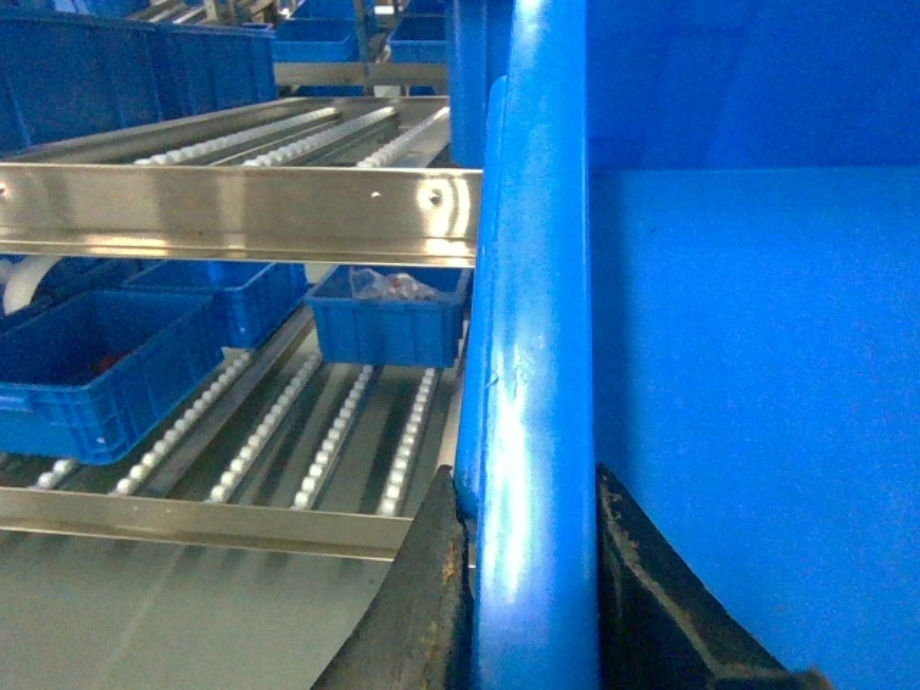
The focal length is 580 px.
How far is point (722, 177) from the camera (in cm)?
27.4
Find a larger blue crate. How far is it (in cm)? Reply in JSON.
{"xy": [72, 403], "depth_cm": 105.0}
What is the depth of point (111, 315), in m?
1.299
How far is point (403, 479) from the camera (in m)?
1.039
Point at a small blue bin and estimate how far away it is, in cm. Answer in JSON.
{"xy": [362, 331], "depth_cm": 125.3}
